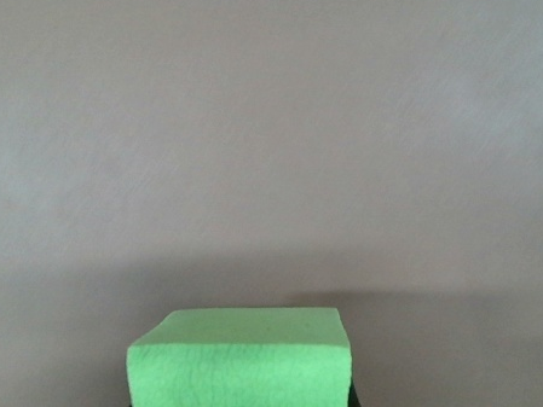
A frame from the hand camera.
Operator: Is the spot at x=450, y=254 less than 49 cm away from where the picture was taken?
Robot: yes
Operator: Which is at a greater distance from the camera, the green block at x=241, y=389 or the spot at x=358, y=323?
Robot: It would be the spot at x=358, y=323.
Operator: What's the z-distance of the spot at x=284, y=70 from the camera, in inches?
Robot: Depth: 8.8 in.
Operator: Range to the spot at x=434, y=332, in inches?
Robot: I'd estimate 8.3 in.
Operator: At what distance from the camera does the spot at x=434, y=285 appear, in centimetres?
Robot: 21.0 cm.
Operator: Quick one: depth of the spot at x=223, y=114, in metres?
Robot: The spot at x=223, y=114 sits about 0.230 m away.
